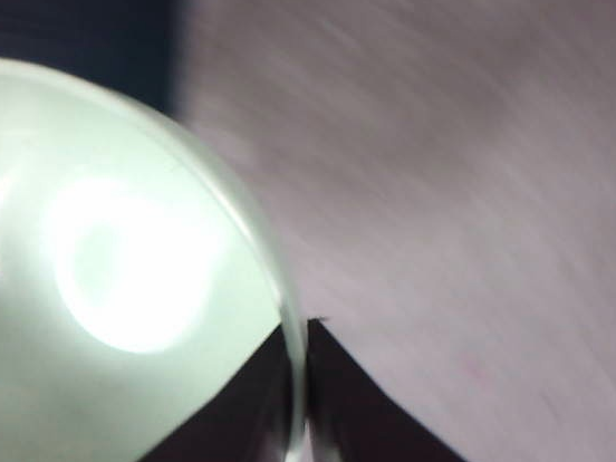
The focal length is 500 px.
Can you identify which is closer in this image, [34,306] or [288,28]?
[34,306]

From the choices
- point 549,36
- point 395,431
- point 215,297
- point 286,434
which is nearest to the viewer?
point 395,431

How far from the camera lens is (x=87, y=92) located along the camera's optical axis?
0.310 feet

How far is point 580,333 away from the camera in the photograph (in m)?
0.239

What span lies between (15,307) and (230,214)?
0.099m

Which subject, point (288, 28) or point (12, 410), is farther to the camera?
point (288, 28)

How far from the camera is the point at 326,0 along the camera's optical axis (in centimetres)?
22.1

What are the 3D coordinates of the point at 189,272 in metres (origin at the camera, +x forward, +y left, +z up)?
(0.150, 0.035, -0.012)

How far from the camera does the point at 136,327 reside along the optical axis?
15.9cm

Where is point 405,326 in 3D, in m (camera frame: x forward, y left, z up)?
(0.254, -0.049, -0.048)

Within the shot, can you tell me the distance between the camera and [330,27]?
0.224 metres

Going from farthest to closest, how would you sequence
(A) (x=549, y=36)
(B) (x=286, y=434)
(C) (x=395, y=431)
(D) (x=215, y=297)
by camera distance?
(A) (x=549, y=36) > (D) (x=215, y=297) > (B) (x=286, y=434) > (C) (x=395, y=431)

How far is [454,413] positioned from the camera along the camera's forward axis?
26.1cm

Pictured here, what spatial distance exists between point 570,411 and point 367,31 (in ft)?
0.668

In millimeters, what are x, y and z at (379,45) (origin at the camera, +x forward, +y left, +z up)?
(222, -32, 82)

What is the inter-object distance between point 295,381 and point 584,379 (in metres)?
0.197

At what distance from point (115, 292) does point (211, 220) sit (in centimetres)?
4.4

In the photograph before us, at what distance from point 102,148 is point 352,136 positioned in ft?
0.420

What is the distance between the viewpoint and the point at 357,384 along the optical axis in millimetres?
93

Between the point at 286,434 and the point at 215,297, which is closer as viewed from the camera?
the point at 286,434

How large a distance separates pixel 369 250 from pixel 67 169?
0.148 m

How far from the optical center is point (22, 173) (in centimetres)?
13.9

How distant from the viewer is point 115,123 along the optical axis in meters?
0.128
